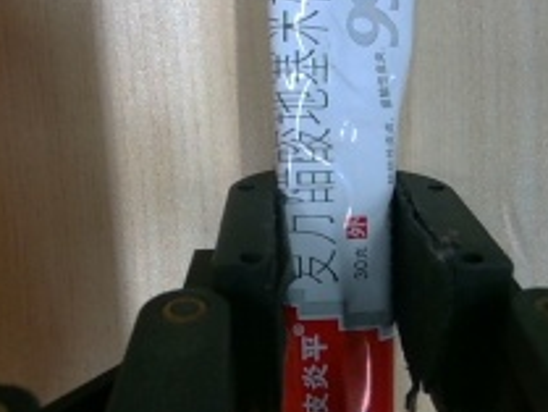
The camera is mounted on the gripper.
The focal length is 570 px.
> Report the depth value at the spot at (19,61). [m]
0.118m
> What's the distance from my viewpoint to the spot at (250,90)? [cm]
11.4cm
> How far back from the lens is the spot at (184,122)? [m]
0.116m
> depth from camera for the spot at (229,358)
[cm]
6.2cm
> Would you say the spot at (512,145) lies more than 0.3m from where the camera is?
no
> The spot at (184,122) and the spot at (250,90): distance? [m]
0.015m
